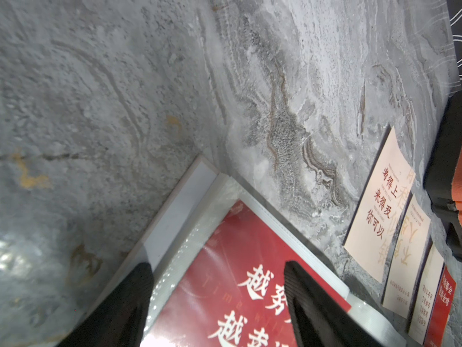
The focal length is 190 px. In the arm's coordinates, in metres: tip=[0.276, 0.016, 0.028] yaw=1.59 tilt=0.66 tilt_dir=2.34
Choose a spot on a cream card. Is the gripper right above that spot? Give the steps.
Cream card: pixel (392, 177)
Going straight down, the gripper lands at: (208, 261)
Gap right in the picture ≈ 0.252 m
Gap up in the picture ≈ 0.030 m
Picture right, in the arm's axes = (cos(yaw), sin(yaw)) = (cos(1.59), sin(1.59)) = (-0.019, 1.000)
Picture up, in the arm's axes = (-sin(yaw), cos(yaw)) = (-1.000, -0.019)
Move = gap right * picture right + gap up * picture up = 0.252 * (-0.019, 1.000) + 0.030 * (-1.000, -0.019) = (-0.035, 0.251) m
Goal = tip + move = (0.276, 0.016) + (-0.035, 0.251) = (0.241, 0.267) m
Distance to move = sqrt((-0.035)^2 + 0.251^2) = 0.253 m
Lined up (within 0.02 m)? 0.253 >= 0.02, so no
